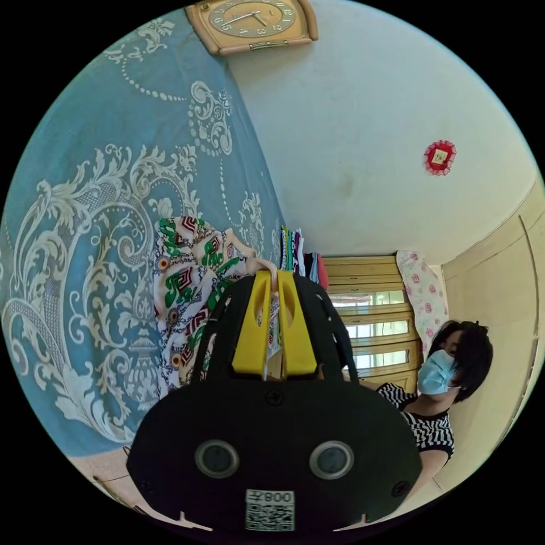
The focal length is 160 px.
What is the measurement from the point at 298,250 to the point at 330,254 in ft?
3.471

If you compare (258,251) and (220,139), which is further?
(258,251)

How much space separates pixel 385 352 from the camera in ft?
5.144

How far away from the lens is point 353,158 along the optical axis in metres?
0.710

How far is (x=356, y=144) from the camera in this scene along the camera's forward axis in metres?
0.615

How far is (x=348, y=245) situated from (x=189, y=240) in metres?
1.855

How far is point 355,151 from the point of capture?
661 mm

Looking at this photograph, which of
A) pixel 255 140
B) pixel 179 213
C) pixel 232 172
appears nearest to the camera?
pixel 179 213

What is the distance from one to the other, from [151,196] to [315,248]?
1.845 meters

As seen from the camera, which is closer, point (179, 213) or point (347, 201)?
point (179, 213)

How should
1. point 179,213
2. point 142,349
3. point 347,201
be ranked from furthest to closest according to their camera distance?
point 347,201
point 179,213
point 142,349

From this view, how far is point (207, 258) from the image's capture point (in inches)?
12.78

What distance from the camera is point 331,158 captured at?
73.9cm

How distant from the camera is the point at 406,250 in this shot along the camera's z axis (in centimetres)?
174.3

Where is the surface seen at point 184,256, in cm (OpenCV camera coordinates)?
(-15.6, -3.5, 25.0)

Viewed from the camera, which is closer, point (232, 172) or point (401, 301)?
point (232, 172)

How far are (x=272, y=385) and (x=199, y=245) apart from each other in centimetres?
30.6

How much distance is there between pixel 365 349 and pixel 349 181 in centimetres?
182.6

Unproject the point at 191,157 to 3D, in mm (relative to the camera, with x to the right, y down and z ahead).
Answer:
(-176, -251, 252)

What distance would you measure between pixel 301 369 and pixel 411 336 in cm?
240.4

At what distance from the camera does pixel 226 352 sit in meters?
0.066

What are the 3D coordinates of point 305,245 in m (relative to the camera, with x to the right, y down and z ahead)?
(0.358, -0.366, 1.828)

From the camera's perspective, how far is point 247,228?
1.871ft
